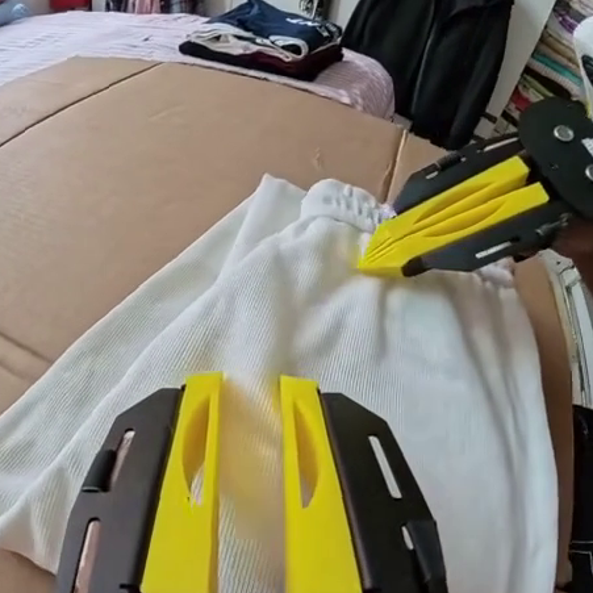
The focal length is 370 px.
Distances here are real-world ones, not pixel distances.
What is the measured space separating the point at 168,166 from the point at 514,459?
1.817 feet

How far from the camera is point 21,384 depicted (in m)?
0.249

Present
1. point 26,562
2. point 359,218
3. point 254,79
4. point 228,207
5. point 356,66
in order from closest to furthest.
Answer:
point 26,562
point 359,218
point 228,207
point 254,79
point 356,66

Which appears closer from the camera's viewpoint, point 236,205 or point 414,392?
point 414,392

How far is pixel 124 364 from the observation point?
0.258m

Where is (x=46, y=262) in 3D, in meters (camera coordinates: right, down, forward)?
(-0.266, -0.049, 0.347)

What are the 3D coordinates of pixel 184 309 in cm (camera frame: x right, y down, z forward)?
(-9.4, 0.9, 30.4)

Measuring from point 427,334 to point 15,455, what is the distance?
13.54 inches

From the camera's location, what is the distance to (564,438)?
14.30 inches

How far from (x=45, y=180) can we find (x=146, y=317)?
1.097ft

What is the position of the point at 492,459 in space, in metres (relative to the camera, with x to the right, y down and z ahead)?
(0.161, 0.119, 0.256)

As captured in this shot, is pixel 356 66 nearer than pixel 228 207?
No

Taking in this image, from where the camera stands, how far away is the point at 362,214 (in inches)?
15.62

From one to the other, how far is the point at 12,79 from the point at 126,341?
3.503ft

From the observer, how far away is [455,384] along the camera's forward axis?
0.294 meters

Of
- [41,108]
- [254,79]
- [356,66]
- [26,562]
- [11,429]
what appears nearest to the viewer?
[26,562]

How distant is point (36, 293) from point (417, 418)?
37.1 centimetres

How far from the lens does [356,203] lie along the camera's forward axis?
1.342 feet

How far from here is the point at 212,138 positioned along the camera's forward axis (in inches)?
23.94

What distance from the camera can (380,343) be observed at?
11.85 inches

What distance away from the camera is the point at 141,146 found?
1.804ft

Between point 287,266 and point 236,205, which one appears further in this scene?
point 236,205

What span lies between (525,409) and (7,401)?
1.509 ft
